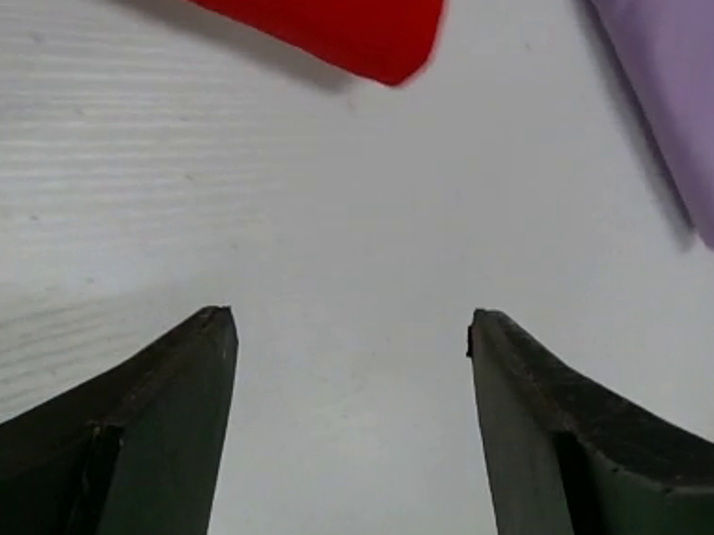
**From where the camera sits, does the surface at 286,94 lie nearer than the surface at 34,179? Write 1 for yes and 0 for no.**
0

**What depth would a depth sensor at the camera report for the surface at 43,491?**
approximately 6.9 centimeters

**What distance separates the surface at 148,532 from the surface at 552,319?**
approximately 27.7 centimeters

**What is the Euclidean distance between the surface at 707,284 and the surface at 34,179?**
approximately 37.6 centimeters

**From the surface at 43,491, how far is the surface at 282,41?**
approximately 17.8 centimeters

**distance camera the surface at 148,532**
approximately 9.7 centimeters

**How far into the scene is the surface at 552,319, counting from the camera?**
approximately 34.6 centimeters

